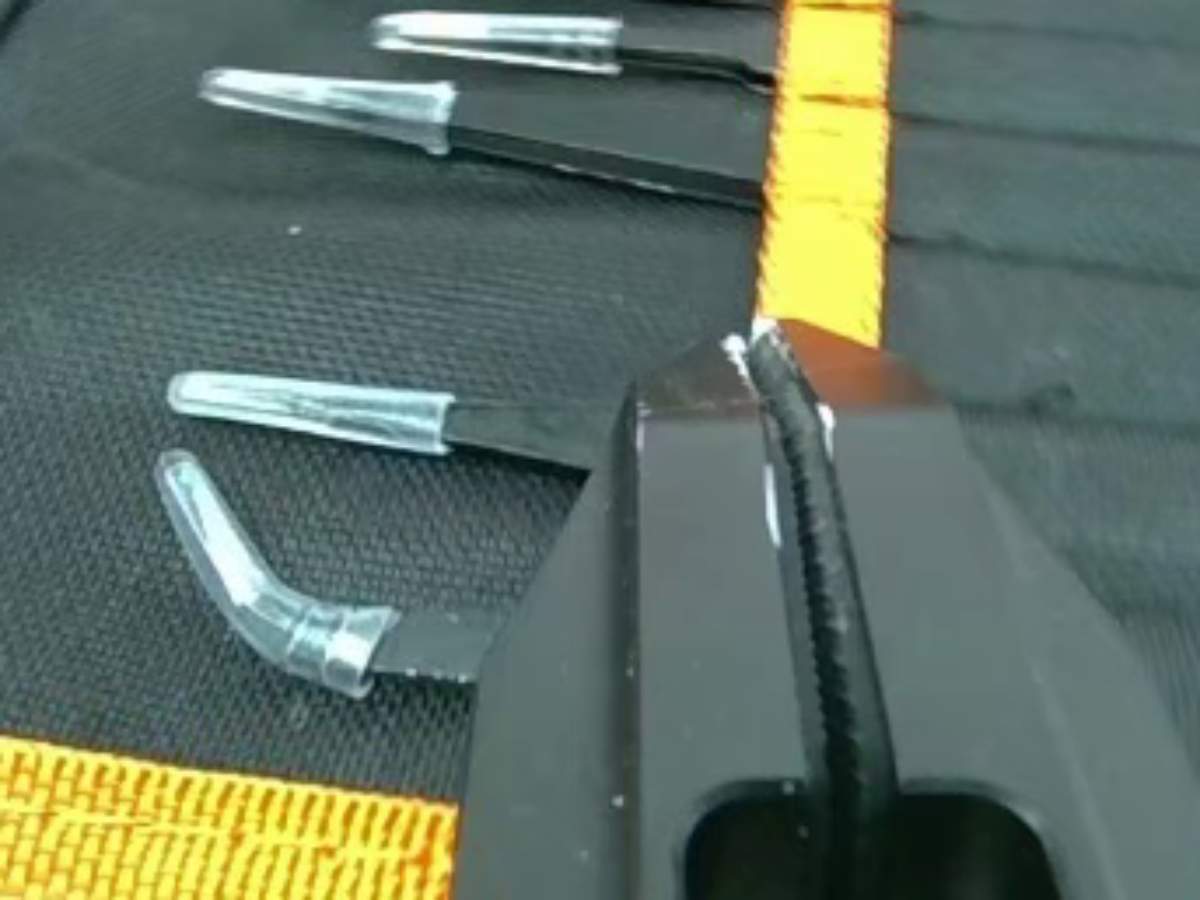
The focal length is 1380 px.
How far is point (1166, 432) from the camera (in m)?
0.113
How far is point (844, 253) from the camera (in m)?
0.125
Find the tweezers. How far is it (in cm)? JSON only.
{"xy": [711, 148], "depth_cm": 13.2}
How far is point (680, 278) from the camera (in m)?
0.127
